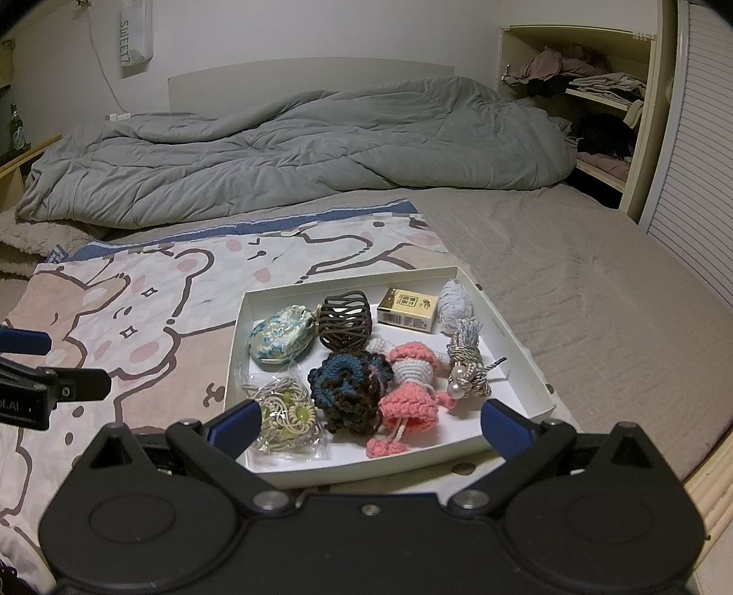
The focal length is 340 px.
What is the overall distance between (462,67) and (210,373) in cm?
151.3

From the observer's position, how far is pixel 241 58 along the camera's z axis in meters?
0.946

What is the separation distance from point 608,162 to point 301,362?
118.3 cm

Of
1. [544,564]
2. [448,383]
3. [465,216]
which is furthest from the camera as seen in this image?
[465,216]

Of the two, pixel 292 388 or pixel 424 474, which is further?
pixel 292 388

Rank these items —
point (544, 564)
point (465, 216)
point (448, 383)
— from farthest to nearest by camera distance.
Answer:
point (465, 216) > point (448, 383) > point (544, 564)

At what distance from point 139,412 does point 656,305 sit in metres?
0.908

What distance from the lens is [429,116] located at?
1031mm

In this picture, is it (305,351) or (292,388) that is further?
(305,351)

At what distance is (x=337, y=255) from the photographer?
1.989ft

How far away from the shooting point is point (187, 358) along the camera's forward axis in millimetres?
414

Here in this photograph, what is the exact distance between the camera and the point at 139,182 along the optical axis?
2.309 feet

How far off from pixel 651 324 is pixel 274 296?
2.181 feet

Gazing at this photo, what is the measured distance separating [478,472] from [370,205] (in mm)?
680

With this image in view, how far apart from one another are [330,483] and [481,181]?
91.7cm

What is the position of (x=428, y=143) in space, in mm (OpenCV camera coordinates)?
(164, -532, 932)

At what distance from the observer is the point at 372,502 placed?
0.180ft

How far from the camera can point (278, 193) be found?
0.815m

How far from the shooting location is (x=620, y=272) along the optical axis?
0.610 m

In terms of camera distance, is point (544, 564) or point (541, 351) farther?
point (541, 351)

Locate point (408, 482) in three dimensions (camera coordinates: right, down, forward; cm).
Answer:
(3.2, 15.2, 28.9)

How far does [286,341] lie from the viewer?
40.0 centimetres

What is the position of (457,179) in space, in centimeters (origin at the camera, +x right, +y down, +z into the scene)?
(24.2, -40.1, 90.9)
